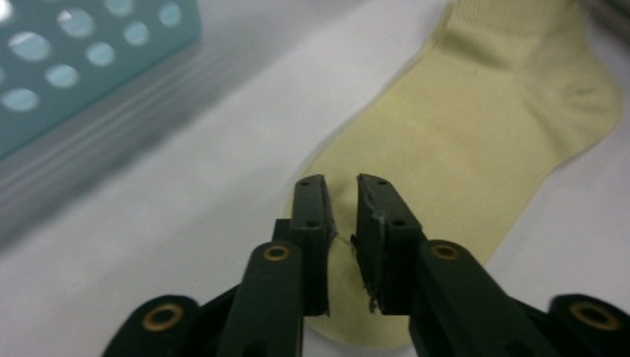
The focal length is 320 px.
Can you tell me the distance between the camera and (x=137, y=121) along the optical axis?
0.136 meters

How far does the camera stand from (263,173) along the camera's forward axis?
136 mm

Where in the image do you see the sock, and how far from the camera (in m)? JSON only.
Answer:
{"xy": [476, 133], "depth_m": 0.149}

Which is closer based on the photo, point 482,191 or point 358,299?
point 358,299

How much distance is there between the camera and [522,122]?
0.498 ft

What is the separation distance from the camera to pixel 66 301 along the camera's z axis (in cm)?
11.3

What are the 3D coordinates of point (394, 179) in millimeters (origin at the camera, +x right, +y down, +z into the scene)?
(32, 0, 131)

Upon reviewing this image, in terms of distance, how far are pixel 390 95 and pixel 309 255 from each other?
0.103 metres

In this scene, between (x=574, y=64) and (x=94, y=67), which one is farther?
(x=574, y=64)

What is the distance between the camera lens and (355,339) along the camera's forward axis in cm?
9.9

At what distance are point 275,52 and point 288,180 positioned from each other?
0.211 ft

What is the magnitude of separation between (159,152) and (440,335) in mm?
121

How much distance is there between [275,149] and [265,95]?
1.05 inches

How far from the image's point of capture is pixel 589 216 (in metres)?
0.149

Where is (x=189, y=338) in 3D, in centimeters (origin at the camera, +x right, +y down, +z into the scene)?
(-2.1, 2.7, 5.4)

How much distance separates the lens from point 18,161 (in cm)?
12.5

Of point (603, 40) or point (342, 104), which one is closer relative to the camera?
point (342, 104)

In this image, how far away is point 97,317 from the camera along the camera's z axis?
11.3cm
